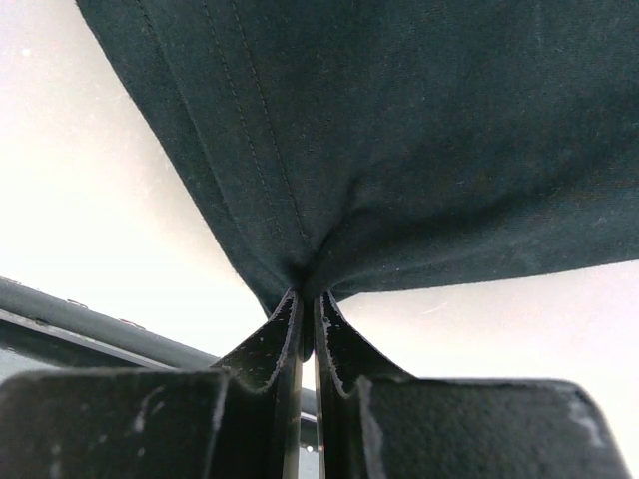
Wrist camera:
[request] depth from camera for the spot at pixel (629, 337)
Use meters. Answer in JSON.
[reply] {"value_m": 0.161}
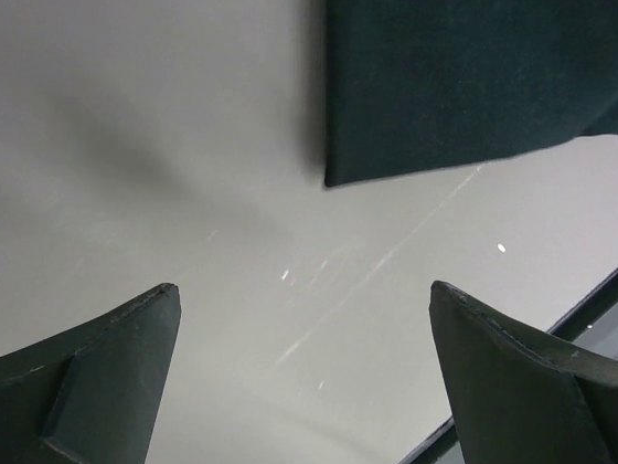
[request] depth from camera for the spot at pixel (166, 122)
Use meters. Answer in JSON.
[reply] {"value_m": 0.164}
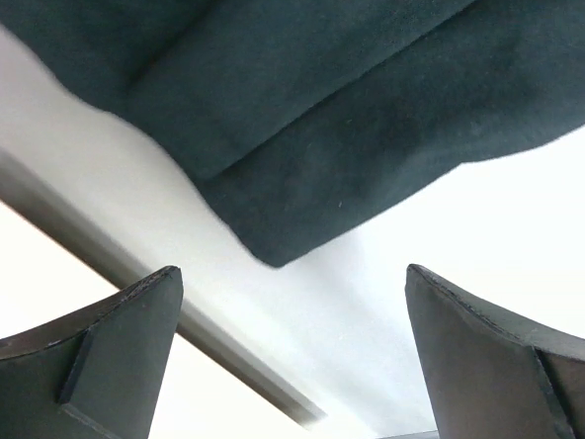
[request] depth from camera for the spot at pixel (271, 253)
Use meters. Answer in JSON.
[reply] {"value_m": 0.194}
